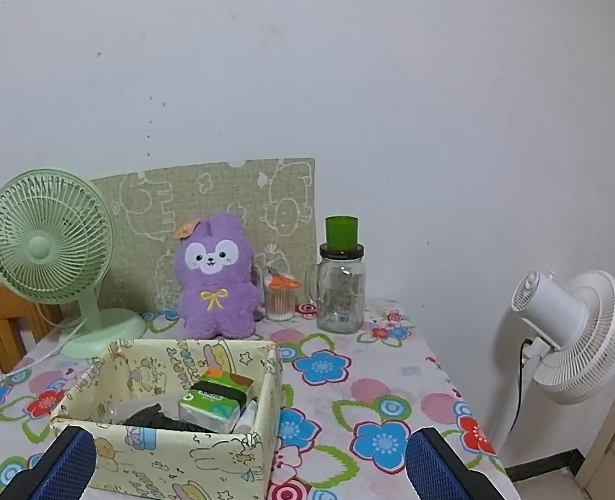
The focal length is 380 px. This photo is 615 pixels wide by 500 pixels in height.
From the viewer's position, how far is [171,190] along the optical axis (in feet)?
2.17

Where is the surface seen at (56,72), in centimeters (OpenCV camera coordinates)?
(-46.8, -38.6, 56.6)

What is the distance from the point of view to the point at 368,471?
1.054ft

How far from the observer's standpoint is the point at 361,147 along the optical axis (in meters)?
0.68

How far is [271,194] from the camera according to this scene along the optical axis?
68.5 centimetres

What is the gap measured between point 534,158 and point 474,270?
29.6 cm

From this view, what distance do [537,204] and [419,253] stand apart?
1.063ft

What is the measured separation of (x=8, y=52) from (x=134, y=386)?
0.75 m

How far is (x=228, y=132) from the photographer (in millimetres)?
649

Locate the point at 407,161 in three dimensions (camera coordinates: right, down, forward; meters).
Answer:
(0.194, -0.174, 0.694)

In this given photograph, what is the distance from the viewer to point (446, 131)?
0.68m

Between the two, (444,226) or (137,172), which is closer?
(137,172)

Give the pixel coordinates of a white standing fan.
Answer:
[576, 333]

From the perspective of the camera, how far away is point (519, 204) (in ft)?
2.41

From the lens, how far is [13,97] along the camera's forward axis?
22.03 inches

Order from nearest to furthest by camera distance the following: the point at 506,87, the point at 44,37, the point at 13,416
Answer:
the point at 13,416 → the point at 44,37 → the point at 506,87

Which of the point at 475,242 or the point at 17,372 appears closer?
the point at 17,372

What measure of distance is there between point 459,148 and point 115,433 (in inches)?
28.90
